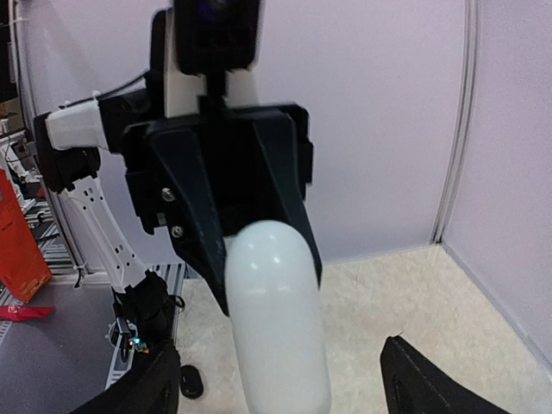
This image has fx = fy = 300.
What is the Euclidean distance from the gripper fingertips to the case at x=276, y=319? Something like 0.039 m.
